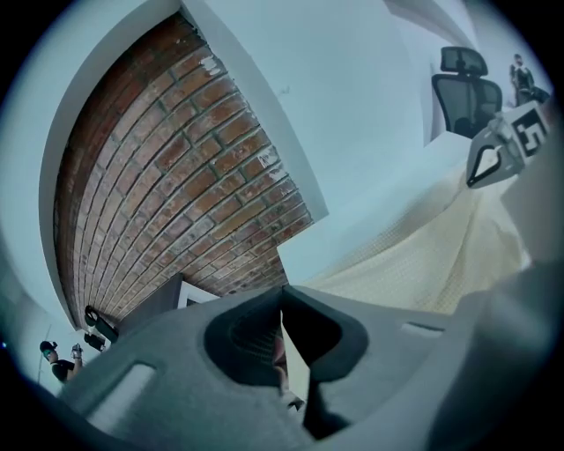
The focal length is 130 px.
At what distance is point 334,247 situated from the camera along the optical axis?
24.3cm

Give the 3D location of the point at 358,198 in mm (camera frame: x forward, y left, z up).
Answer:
(292, -186, 57)

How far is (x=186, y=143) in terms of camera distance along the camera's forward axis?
283 millimetres

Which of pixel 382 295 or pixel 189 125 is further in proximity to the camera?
pixel 189 125

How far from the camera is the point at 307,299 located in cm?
8.2

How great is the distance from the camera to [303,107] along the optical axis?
169mm

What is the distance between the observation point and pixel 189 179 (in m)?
0.337

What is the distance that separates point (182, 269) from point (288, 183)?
0.582 m

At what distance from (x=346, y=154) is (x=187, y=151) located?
39.7 cm

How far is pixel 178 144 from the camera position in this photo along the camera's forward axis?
0.907ft

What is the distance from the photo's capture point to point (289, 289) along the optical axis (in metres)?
0.097

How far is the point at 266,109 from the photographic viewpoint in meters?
0.215

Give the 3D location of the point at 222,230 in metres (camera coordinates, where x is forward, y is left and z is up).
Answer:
(0.461, 0.213, -0.030)

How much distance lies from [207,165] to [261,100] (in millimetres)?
227

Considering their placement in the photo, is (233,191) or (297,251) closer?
(297,251)

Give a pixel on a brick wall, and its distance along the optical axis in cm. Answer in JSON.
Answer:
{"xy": [177, 176], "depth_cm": 32.0}

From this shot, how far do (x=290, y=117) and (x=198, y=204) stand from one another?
366 millimetres

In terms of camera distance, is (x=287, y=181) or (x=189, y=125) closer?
(x=189, y=125)
